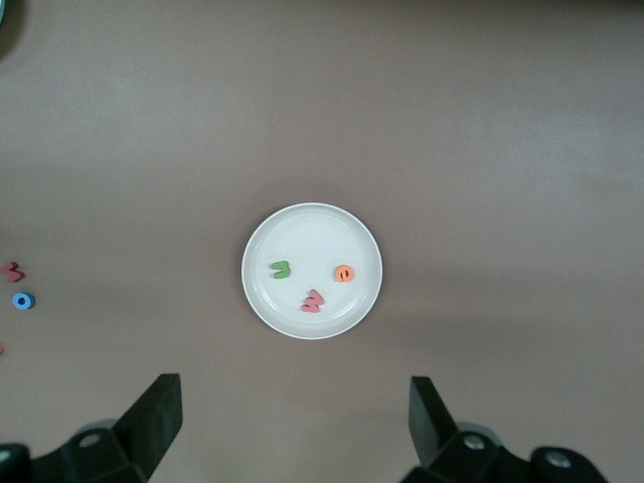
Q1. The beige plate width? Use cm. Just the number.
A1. 20.0

